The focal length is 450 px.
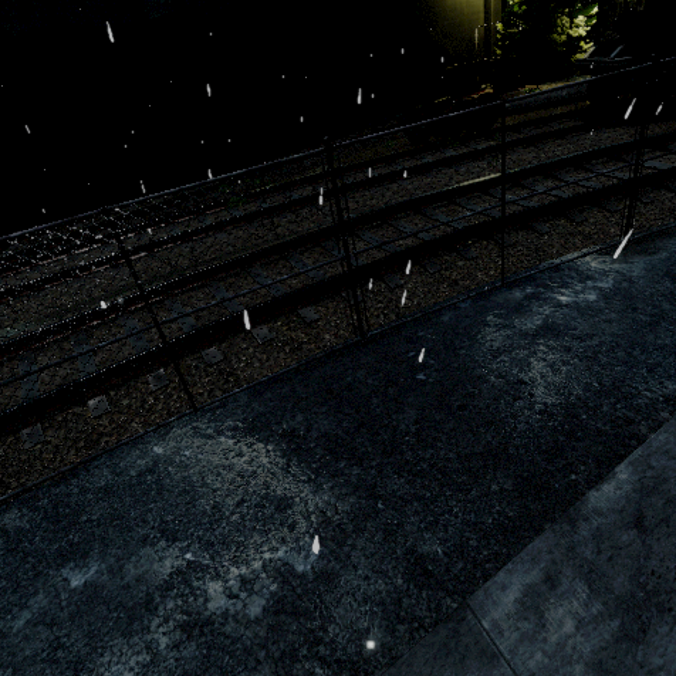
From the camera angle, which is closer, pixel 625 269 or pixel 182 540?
pixel 182 540

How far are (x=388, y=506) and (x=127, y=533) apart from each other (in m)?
2.05

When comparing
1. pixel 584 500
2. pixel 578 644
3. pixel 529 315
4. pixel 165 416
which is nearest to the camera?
pixel 578 644

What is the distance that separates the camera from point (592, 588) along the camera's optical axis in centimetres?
236

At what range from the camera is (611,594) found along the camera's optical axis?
2319mm

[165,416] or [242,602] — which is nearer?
[242,602]

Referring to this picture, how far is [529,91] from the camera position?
70.8 ft

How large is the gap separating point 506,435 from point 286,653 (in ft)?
7.45

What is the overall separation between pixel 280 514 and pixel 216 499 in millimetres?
605

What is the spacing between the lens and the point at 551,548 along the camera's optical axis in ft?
8.49

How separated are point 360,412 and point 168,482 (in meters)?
1.79

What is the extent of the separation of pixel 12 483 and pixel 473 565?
162 inches

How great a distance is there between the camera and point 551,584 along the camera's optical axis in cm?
242

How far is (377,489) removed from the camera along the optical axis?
3.41m

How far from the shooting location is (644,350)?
4.35 meters

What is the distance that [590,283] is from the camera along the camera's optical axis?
5.48 metres

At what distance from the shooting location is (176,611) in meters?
2.87

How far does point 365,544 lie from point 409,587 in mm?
395

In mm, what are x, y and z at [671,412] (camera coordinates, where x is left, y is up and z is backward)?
(-2739, -630, -3690)

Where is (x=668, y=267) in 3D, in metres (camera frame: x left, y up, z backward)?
(-3.98, 0.82, -5.48)

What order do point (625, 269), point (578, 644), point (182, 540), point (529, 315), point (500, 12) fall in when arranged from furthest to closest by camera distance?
point (500, 12) → point (625, 269) → point (529, 315) → point (182, 540) → point (578, 644)

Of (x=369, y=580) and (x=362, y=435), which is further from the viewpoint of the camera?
(x=362, y=435)

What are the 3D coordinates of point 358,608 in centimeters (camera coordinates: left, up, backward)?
(-13, -169, -275)
